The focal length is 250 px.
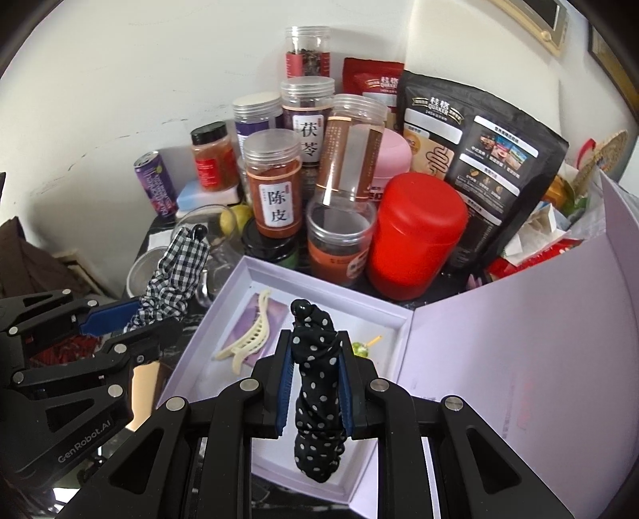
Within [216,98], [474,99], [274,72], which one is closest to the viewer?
[474,99]

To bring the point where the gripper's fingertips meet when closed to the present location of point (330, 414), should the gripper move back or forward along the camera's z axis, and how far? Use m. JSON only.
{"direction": "back", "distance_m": 0.021}

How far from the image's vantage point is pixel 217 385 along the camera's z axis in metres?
0.263

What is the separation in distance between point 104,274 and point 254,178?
0.806 meters

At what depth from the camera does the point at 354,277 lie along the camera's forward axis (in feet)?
1.075

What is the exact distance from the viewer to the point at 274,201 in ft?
0.804

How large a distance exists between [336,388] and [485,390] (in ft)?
0.382

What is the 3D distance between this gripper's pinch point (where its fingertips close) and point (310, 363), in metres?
0.026

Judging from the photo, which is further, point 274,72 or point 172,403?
point 274,72

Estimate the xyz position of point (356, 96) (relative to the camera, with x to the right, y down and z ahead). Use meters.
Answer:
(0.040, -0.167, 0.188)

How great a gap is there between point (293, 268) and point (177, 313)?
21.6cm

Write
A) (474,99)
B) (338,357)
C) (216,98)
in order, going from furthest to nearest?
(216,98)
(474,99)
(338,357)

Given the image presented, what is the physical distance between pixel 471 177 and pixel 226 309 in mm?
350

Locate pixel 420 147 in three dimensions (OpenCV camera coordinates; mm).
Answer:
(140, -165, 273)

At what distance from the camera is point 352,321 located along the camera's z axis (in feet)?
1.023

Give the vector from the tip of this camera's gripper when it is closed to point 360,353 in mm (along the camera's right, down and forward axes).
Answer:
(50, 54, 132)

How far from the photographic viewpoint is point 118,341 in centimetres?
9.1

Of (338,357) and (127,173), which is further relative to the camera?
(127,173)

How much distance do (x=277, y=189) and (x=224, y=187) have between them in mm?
182

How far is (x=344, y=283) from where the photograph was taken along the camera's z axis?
333 mm

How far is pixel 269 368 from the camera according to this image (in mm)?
94

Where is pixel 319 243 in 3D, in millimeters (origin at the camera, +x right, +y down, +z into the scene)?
(5, -33, 282)

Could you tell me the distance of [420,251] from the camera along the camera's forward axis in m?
0.243

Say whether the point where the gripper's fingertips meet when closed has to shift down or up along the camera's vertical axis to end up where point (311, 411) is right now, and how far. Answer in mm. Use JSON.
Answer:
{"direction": "down", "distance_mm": 33}

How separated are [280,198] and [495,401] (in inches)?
10.23

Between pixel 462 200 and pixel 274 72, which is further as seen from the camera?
pixel 274 72

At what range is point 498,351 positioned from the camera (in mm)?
138
